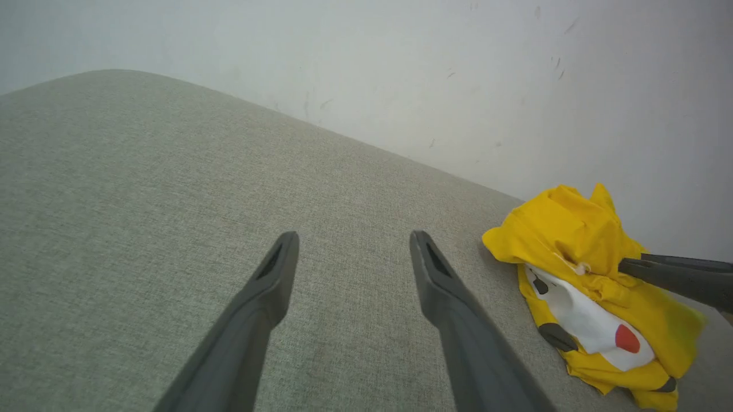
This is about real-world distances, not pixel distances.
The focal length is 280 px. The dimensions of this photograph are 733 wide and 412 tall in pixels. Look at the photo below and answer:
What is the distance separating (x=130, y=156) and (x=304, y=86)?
0.366 meters

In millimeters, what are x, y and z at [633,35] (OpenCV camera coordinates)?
(446, -273, 445)

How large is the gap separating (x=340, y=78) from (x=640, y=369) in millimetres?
544

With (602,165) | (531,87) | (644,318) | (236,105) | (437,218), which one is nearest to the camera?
(644,318)

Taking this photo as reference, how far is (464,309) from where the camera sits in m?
0.071

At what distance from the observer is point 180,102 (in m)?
0.341

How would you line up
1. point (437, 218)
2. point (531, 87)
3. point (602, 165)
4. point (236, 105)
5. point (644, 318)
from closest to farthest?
point (644, 318) → point (437, 218) → point (236, 105) → point (531, 87) → point (602, 165)

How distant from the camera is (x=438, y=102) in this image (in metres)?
0.538

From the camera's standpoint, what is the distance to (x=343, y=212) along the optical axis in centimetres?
26.3

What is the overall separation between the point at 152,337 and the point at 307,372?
84 mm

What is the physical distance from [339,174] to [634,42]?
21.73 inches

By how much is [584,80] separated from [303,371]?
62.4 centimetres

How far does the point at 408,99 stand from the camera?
0.539m

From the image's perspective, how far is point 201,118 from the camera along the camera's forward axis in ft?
1.066

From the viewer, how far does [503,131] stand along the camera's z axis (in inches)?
22.01

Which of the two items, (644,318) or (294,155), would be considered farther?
(294,155)

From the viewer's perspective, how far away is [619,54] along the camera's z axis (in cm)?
46.2

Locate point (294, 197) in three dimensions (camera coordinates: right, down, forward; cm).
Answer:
(-6.3, -0.2, 25.7)

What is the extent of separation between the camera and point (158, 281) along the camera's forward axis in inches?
6.54

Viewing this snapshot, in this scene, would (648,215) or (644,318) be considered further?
(648,215)

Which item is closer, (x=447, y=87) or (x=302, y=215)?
(x=302, y=215)

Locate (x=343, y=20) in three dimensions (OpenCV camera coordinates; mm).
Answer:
(-34, -301, 474)
